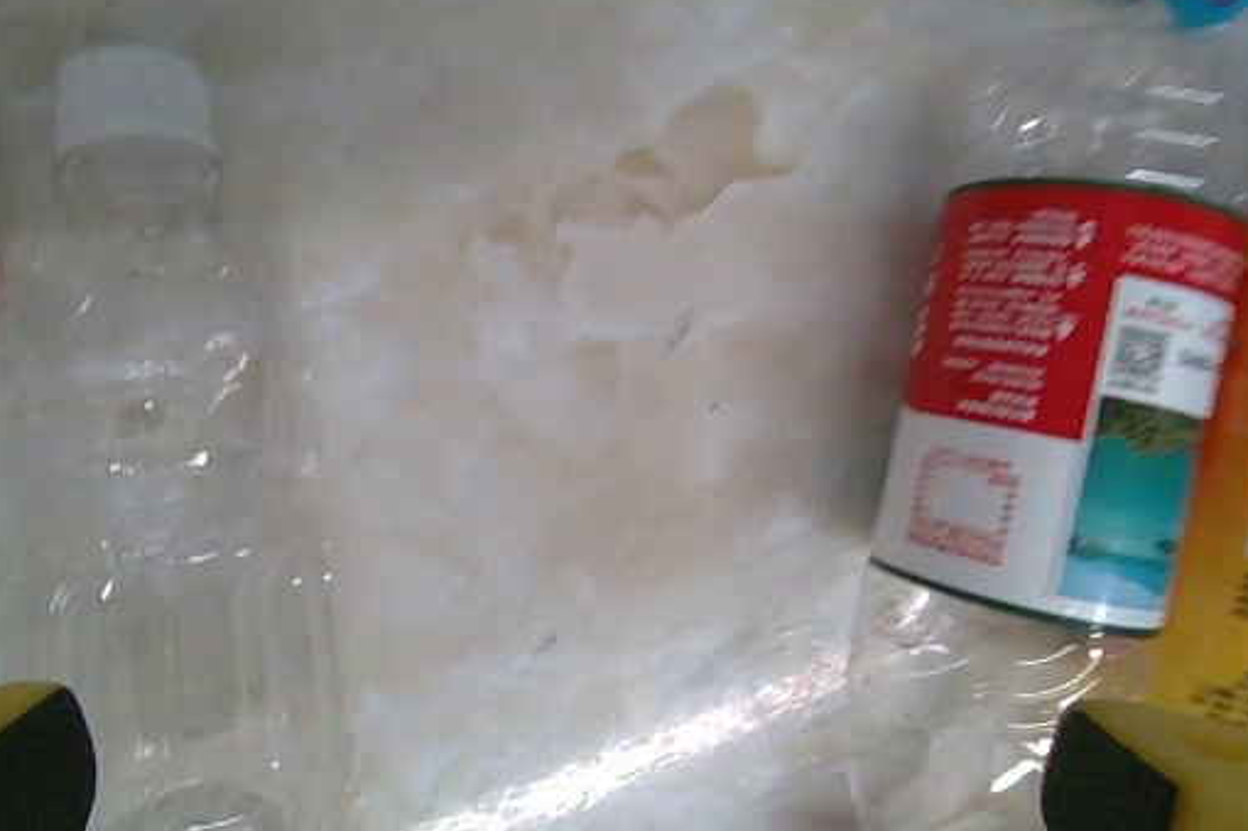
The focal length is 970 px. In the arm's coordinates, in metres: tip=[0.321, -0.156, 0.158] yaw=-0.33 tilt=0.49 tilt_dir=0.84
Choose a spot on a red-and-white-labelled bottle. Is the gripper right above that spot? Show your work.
Red-and-white-labelled bottle: at (1043, 408)
Spot straight below the gripper: (446, 522)
Offset right in the image ≈ 0.116 m
Offset up in the image ≈ 0.030 m
Image right, in the arm's axes = (cos(yaw), sin(yaw)) = (cos(-0.33), sin(-0.33)) = (0.946, -0.324)
Image up, in the arm's axes = (-sin(yaw), cos(yaw)) = (0.324, 0.946)
Move = offset right · image right + offset up · image up = 0.116 · (0.946, -0.324) + 0.030 · (0.324, 0.946) = (0.119, -0.009) m
Target = tip + move = (0.321, -0.156) + (0.119, -0.009) = (0.440, -0.165) m
Length of the move = √(0.119² + (-0.009)²) = 0.119 m
Lined up (within 0.02 m)? 0.119 ≥ 0.02, so no
